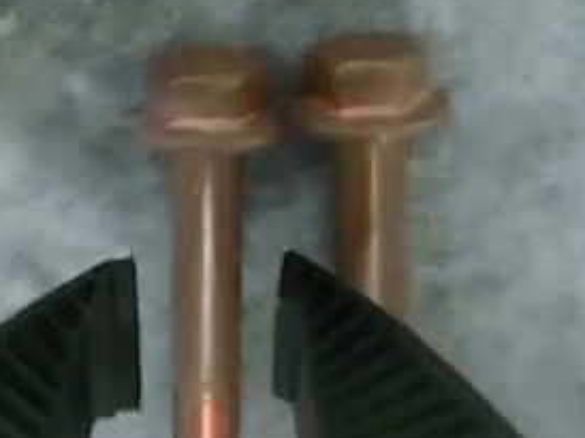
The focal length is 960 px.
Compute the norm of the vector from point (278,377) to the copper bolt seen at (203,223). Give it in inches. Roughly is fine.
1 in.
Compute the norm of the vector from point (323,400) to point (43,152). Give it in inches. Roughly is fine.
2 in.
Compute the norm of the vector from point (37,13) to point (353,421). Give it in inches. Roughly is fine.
3 in.
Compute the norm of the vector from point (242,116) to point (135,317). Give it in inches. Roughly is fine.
1 in.
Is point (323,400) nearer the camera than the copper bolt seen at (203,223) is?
Yes.
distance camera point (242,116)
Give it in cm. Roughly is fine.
12 cm.
